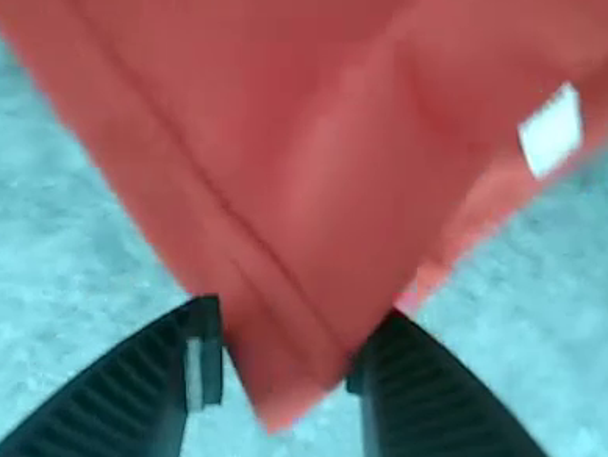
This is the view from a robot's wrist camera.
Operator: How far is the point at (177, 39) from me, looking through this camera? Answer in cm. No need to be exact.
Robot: 13 centimetres
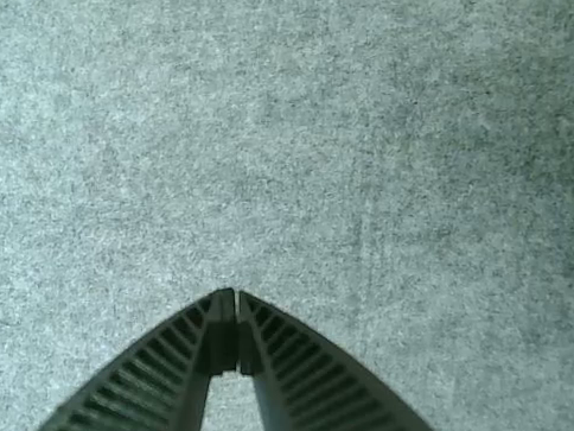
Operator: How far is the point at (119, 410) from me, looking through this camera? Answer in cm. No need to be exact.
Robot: 9 centimetres
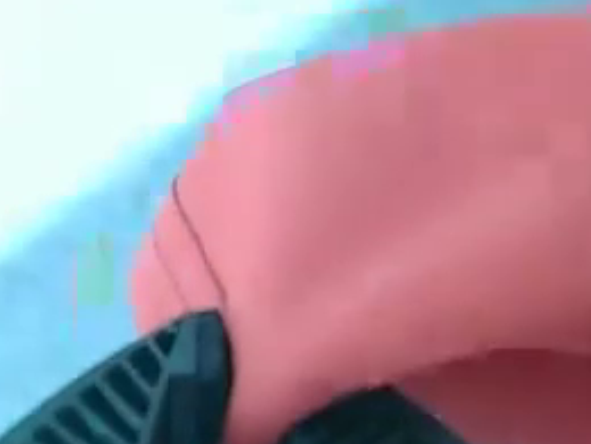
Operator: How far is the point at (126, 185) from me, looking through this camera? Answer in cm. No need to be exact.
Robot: 50 centimetres
